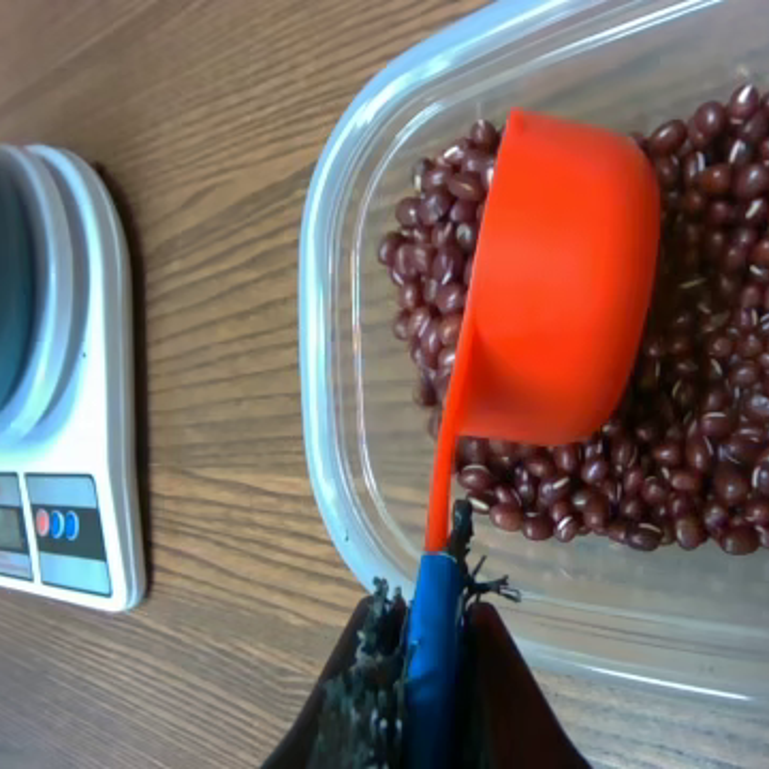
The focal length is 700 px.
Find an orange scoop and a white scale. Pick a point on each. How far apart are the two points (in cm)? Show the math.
Orange scoop: pixel (562, 285), depth ≈ 11.6 cm
White scale: pixel (50, 458), depth ≈ 32.0 cm
Offset across the image ≈ 21.0 cm
Depth offset = 32.0 - 11.6 = 20.4 cm
Straight-line distance = √(offset across the image² + depth offset²) = √(21.0² + 20.4²) = 29.3 cm
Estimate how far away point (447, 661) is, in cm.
7.3
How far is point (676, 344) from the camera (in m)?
0.154
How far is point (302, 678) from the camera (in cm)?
25.4
